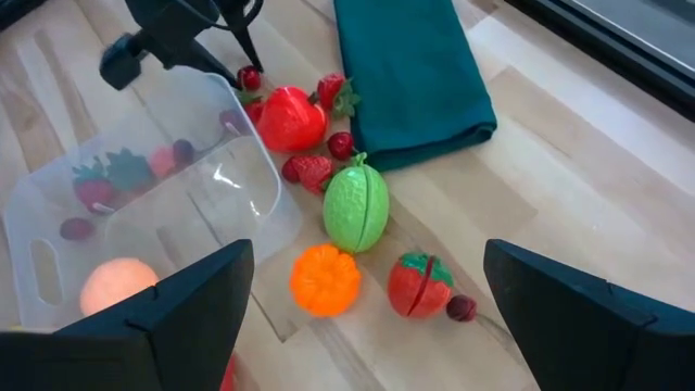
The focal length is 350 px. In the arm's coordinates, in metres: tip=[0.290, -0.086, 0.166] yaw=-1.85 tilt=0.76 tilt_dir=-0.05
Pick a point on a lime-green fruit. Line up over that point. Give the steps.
Lime-green fruit: pixel (356, 209)
Spot straight below the gripper: (405, 297)
Offset right in the picture ≈ -0.031 m
Offset up in the picture ≈ 0.062 m
Picture right, in the arm's axes = (cos(yaw), sin(yaw)) = (cos(-1.85), sin(-1.85)) = (-0.276, -0.961)
Picture up, in the arm's axes = (-sin(yaw), cos(yaw)) = (0.961, -0.276)
Move = offset right × picture right + offset up × picture up = -0.031 × (-0.276, -0.961) + 0.062 × (0.961, -0.276) = (0.068, 0.013) m
New position = tip + move = (0.290, -0.086) + (0.068, 0.013) = (0.358, -0.073) m
Length of the move = √(0.068² + 0.013²) = 0.069 m
Lined up already (within 0.02 m)? 0.069 ≥ 0.02, so no
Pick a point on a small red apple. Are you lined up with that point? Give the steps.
Small red apple: pixel (419, 284)
Spot straight below the gripper: (405, 297)
Offset right in the picture ≈ 0.010 m
Offset up in the picture ≈ 0.008 m
Picture right, in the arm's axes = (cos(yaw), sin(yaw)) = (cos(-1.85), sin(-1.85)) = (-0.276, -0.961)
Picture up, in the arm's axes = (-sin(yaw), cos(yaw)) = (0.961, -0.276)
Move = offset right × picture right + offset up × picture up = 0.010 × (-0.276, -0.961) + 0.008 × (0.961, -0.276) = (0.005, -0.012) m
New position = tip + move = (0.290, -0.086) + (0.005, -0.012) = (0.295, -0.098) m
Length of the move = √(0.005² + (-0.012)²) = 0.013 m
Lined up (within 0.02 m)? 0.013 < 0.02, so yes
